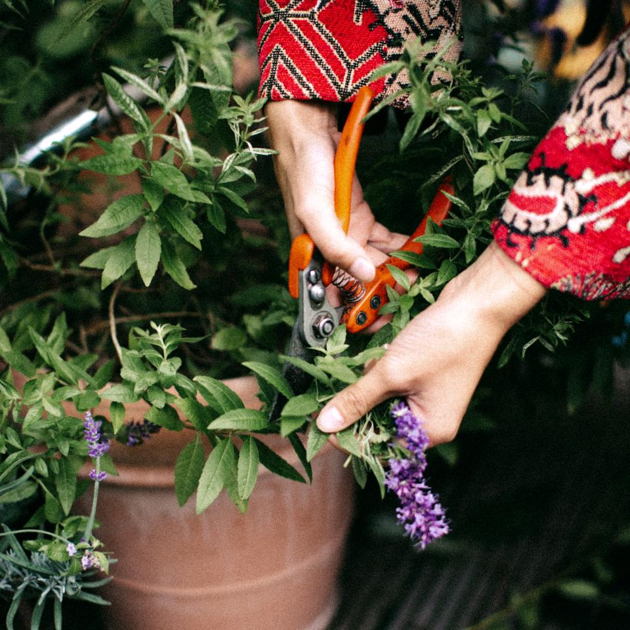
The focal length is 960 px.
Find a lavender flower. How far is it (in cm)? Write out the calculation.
Pixel: (414, 482)
Endpoints: (399, 402), (424, 546)
Apparent size = √((424 − 399)² + (546 − 402)²) = 146 px
Physical size ≈ 7.6 cm
Distance = focal length × physical size / apparent size = 960 × 7.6 / 146 = 50.0 cm
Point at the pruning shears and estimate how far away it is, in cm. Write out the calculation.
Pixel: (325, 273)
Endpoints: (272, 420), (372, 92)
Apparent size = √((372 − 272)² + (420 − 92)²) = 343 px
Physical size ≈ 19.8 cm
Distance = focal length × physical size / apparent size = 960 × 19.8 / 343 = 55.4 cm
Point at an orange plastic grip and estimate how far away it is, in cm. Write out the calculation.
Pixel: (340, 191)
Endpoints: (296, 296), (369, 87)
Apparent size = √((369 − 296)² + (296 − 87)²) = 221 px
Physical size ≈ 12.8 cm
Distance = focal length × physical size / apparent size = 960 × 12.8 / 221 = 55.6 cm
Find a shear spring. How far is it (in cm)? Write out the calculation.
Pixel: (348, 286)
Endpoints: (335, 270), (359, 299)
Apparent size = √((359 − 335)² + (299 − 270)²) = 38 px
Physical size ≈ 2.3 cm
Distance = focal length × physical size / apparent size = 960 × 2.3 / 38 = 58.1 cm
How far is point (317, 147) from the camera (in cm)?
57.1
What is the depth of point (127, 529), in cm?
65.8
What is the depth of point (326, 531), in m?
0.720
